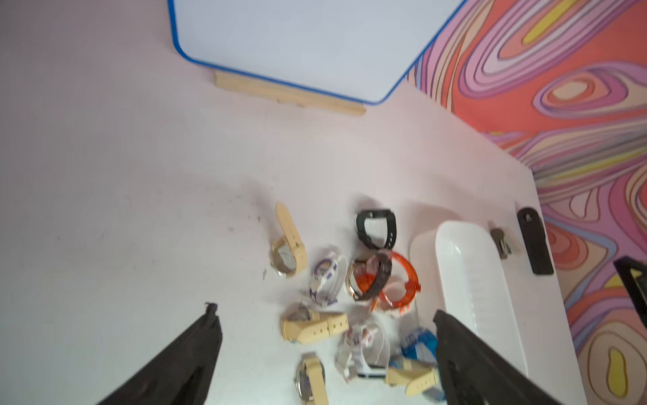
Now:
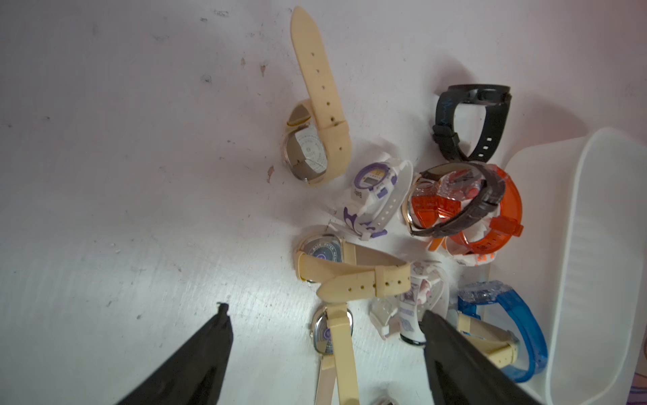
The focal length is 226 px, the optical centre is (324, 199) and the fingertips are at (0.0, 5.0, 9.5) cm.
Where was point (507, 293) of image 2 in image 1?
[424, 332]
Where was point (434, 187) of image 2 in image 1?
[364, 268]
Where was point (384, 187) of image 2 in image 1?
[330, 273]
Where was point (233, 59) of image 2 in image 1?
[243, 216]
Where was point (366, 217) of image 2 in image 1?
[324, 293]
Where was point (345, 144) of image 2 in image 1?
[304, 254]
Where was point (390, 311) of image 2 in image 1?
[347, 356]
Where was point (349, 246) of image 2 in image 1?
[315, 314]
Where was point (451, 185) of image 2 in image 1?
[372, 265]
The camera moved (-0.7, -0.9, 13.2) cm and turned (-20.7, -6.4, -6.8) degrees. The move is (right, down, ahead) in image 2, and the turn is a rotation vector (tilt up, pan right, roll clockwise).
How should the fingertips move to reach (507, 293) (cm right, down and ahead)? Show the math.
Match in image 1: (424, 332)
Lens distortion: small
Without the rotation = (424, 332) rotated by (20.7, 6.4, 6.8) degrees = (429, 253)
Disparity in x = 429 − 507 = -78 px
Pixels from centre = 429 − 324 = 105 px
Depth = (focal length × move right − pixels from centre × move ahead) ÷ disparity = (226 × (-0.7) − 105 × 13.2) ÷ (-78) = (-158.2 − 1386) ÷ (-78) = -1544.2 ÷ (-78) = 19.8 cm
Right of the camera ≈ 16.1 cm
Down from the camera ≈ 7.8 cm
Offset = (right, down, depth) − fingertips = (16.1, 7.8, 19.8) − (0.0, 5.0, 9.5) = (16.1, 2.8, 10.3) cm
Between the fingers? no
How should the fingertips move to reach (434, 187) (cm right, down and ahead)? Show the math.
Match in image 1: (364, 268)
Lens distortion: small
Without the rotation = (364, 268) rotated by (20.7, 6.4, 6.8) degrees = (385, 191)
Disparity in x = 385 − 434 = -49 px
Pixels from centre = 385 − 324 = 61 px
Depth = (focal length × move right − pixels from centre × move ahead) ÷ disparity = (226 × (-0.7) − 61 × 13.2) ÷ (-49) = (-158.2 − 805.2) ÷ (-49) = -963.4 ÷ (-49) = 19.7 cm
Right of the camera = (x − centre x) × depth ÷ focal length = (434 − 324) × 19.7 ÷ 226 = 9.6 cm
Down from the camera = (y − centre y) × depth ÷ focal length = (187 − 199) × 19.7 ÷ 226 = -1.0 cm
Offset = (right, down, depth) − fingertips = (9.6, -1.0, 19.7) − (0.0, 5.0, 9.5) = (9.6, -6.0, 10.2) cm
Between the fingers? no
